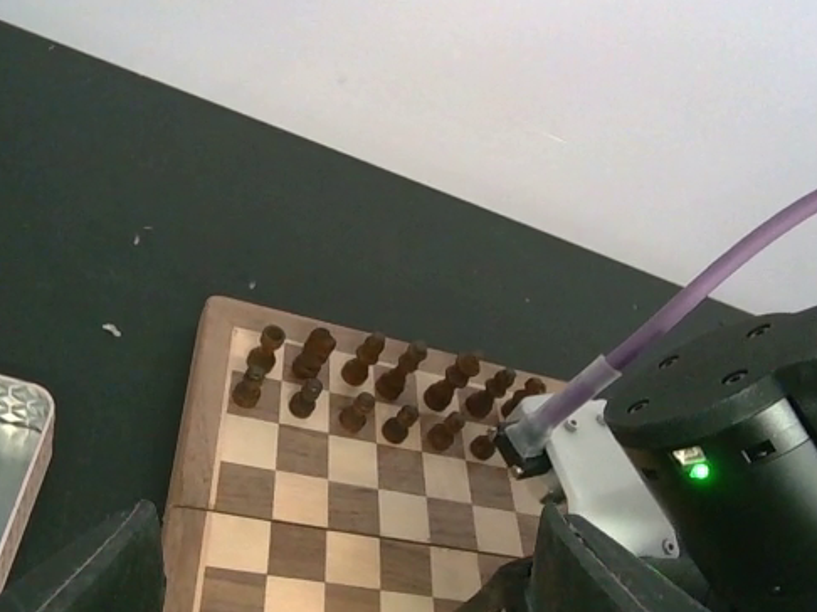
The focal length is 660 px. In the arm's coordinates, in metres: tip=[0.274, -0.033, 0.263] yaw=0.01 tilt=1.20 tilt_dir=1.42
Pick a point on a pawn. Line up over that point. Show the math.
Pawn: at (395, 429)
Where the gripper would land: below the image
Gap right in the image ≈ 0.116 m
Gap up in the image ≈ 0.176 m
Image right, in the arm's axes = (cos(yaw), sin(yaw)) = (cos(0.01), sin(0.01)) = (1.000, 0.010)
Image up, in the arm's axes = (-sin(yaw), cos(yaw)) = (-0.010, 1.000)
Move = gap right × image right + gap up × image up = 0.116 × (1.000, 0.010) + 0.176 × (-0.010, 1.000) = (0.114, 0.177) m
New position = tip + move = (0.274, -0.033) + (0.114, 0.177) = (0.388, 0.144) m
Length of the move = √(0.114² + 0.177²) = 0.211 m
Already lined up (within 0.02 m)? 0.211 ≥ 0.02, so no
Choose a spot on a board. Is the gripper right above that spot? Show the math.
Board: at (320, 542)
Where the gripper would land: below the image
Gap right in the image ≈ 0.074 m
Gap up in the image ≈ 0.102 m
Image right, in the arm's axes = (cos(yaw), sin(yaw)) = (cos(0.01), sin(0.01)) = (1.000, 0.010)
Image up, in the arm's axes = (-sin(yaw), cos(yaw)) = (-0.010, 1.000)
Move = gap right × image right + gap up × image up = 0.074 × (1.000, 0.010) + 0.102 × (-0.010, 1.000) = (0.073, 0.103) m
New position = tip + move = (0.274, -0.033) + (0.073, 0.103) = (0.347, 0.070) m
Length of the move = √(0.073² + 0.103²) = 0.126 m
Lined up (within 0.02 m)? 0.126 ≥ 0.02, so no
